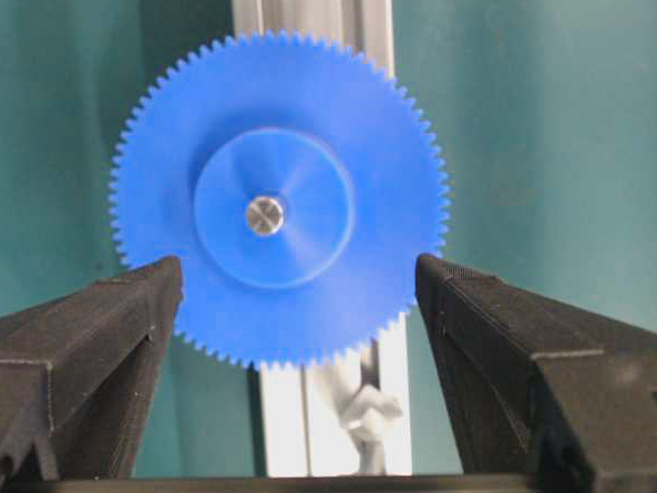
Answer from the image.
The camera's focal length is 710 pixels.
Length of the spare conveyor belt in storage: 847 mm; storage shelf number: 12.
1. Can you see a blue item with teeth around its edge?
Yes, a round blue item with a toothed edge is in view.
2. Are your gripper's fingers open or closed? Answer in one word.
Open
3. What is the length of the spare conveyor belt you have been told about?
847 mm
4. Tell which is farther away: the point at (187, 278) or the point at (526, 481).
the point at (187, 278)
5. Report the depth value at the large gear near (310, 280).
about 0.264 m
6. Of the point at (554, 410) and the point at (23, 224), which has the smaller depth?
the point at (554, 410)
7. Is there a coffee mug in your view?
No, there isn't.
8. how far the large gear near (310, 280) from the point at (442, 52)
about 0.115 m
